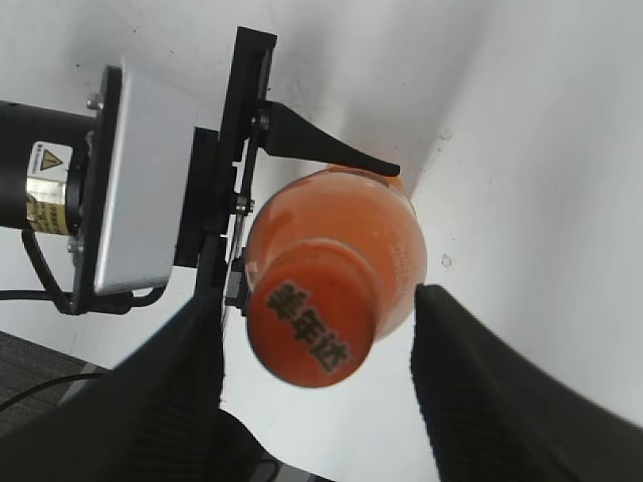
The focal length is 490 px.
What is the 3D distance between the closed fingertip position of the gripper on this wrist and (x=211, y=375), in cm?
2.8

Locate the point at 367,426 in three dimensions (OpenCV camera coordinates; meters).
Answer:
(0.032, 0.149, 0.361)

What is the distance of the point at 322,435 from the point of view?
1.206ft

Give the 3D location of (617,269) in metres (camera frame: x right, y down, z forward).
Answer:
(0.188, 0.030, 0.318)

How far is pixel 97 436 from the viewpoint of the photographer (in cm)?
6.5

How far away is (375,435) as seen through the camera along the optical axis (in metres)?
0.361

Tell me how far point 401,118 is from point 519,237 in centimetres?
11.0

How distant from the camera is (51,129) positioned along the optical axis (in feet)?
0.680

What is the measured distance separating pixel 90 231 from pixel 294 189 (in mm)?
67

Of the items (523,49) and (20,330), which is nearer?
(523,49)

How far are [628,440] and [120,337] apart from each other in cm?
38.0

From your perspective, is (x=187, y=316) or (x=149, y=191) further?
(x=149, y=191)

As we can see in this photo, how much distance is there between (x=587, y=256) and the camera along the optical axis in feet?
1.050

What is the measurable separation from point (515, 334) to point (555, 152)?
12.3cm

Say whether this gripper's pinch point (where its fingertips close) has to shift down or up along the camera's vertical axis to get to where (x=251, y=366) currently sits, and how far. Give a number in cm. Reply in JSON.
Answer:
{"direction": "down", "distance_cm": 8.2}

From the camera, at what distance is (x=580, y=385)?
0.332 meters

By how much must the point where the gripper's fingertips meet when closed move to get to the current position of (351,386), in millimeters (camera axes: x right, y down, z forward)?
(21, 93, 237)

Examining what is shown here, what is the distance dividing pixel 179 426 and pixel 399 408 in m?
0.296

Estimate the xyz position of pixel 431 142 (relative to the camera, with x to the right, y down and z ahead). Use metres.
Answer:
(0.071, -0.053, 0.326)

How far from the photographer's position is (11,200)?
0.206 m

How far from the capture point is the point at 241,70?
22.3 cm

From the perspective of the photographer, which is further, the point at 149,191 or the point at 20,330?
the point at 20,330

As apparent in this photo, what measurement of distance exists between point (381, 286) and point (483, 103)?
224mm

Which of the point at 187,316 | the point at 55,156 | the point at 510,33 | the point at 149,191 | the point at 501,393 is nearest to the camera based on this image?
the point at 501,393

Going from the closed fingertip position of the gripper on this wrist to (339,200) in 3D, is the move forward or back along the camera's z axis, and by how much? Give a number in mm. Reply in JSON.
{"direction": "forward", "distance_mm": 41}

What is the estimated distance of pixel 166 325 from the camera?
0.098 meters

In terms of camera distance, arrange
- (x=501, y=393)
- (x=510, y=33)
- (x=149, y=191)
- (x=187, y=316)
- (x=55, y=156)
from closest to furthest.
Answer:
1. (x=501, y=393)
2. (x=187, y=316)
3. (x=149, y=191)
4. (x=55, y=156)
5. (x=510, y=33)
